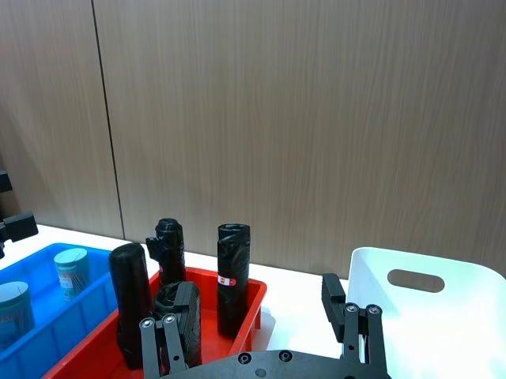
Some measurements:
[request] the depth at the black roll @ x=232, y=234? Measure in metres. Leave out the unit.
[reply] 0.418
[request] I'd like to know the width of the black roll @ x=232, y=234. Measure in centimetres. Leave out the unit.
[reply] 4.0
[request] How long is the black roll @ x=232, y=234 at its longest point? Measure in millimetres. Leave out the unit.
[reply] 163
